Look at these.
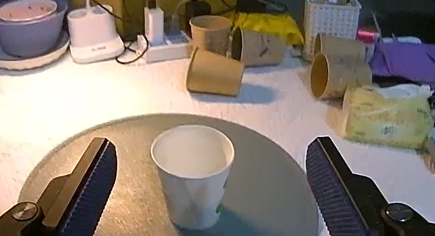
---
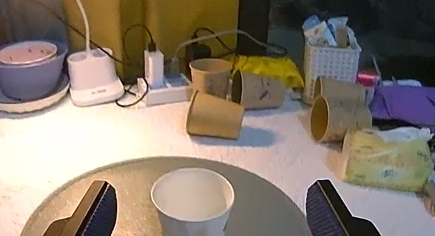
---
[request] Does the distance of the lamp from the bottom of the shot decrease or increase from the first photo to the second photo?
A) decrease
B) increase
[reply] A) decrease
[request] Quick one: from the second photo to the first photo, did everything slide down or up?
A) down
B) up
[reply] B) up
